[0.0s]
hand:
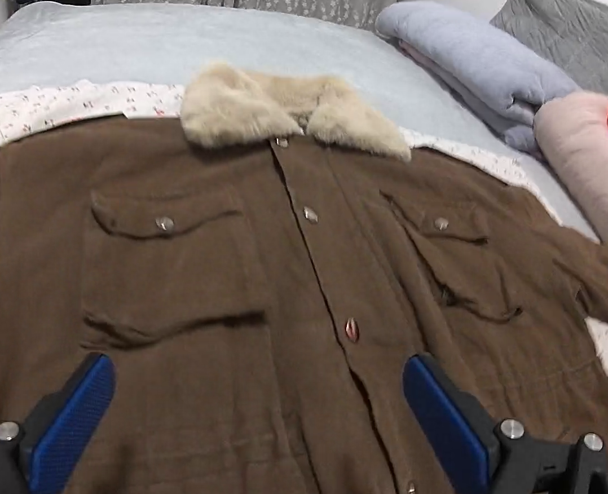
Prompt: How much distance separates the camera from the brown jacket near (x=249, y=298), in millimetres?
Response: 211 mm.

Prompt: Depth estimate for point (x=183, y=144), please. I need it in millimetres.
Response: 308 mm.

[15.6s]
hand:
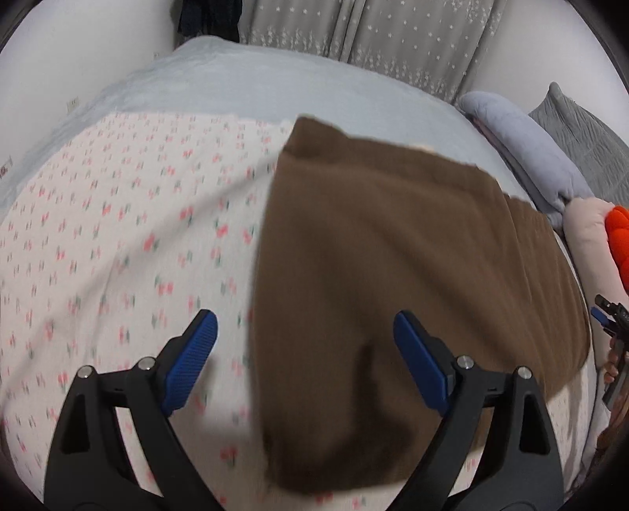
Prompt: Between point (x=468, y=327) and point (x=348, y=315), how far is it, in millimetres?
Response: 106 mm.

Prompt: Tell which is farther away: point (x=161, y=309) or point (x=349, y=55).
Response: Point (x=349, y=55).

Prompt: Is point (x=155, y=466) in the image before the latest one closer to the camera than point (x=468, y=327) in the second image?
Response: Yep.

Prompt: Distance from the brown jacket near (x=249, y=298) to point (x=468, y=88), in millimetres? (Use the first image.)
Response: 907 mm.

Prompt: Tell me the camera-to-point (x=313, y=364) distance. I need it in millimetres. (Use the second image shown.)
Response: 138 mm.

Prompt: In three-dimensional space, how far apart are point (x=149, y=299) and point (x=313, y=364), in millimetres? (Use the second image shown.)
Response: 137 mm.

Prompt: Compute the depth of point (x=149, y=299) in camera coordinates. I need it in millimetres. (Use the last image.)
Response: 163 mm.

